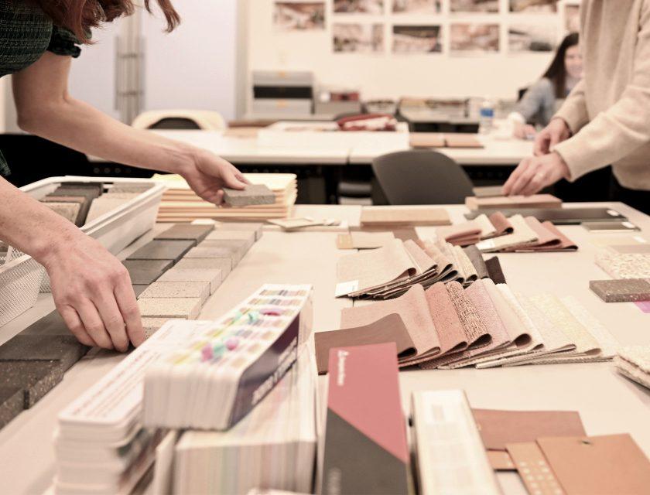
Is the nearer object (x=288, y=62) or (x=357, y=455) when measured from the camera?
(x=357, y=455)

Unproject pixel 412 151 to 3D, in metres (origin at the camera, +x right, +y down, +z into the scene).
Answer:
(0.35, -0.39, 2.82)

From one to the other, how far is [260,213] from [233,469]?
1442 millimetres

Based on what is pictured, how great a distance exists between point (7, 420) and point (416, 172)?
83.2 inches

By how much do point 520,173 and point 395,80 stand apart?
4973 millimetres

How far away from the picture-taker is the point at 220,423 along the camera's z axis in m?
0.66

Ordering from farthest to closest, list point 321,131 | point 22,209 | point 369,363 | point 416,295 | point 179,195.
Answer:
1. point 321,131
2. point 179,195
3. point 416,295
4. point 22,209
5. point 369,363

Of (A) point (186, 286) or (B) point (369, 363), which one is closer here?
(B) point (369, 363)

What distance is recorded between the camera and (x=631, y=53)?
2.15 m

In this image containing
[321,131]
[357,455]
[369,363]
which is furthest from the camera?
[321,131]

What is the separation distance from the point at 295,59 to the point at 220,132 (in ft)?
9.50

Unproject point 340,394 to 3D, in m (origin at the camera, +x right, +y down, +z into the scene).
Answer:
(0.02, 0.15, 0.73)

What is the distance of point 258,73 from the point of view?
20.6ft

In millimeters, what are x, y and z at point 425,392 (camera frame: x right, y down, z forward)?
(119, 172, 829)

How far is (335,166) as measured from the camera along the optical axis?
3371mm

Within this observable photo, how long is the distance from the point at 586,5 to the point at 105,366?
2046 mm

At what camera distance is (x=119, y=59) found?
261 inches

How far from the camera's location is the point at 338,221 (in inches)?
79.7

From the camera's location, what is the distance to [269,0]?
22.2 feet

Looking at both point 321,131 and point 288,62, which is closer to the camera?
point 321,131

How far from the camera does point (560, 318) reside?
3.85 ft

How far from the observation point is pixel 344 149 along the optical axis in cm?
347

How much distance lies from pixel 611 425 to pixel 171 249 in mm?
1014
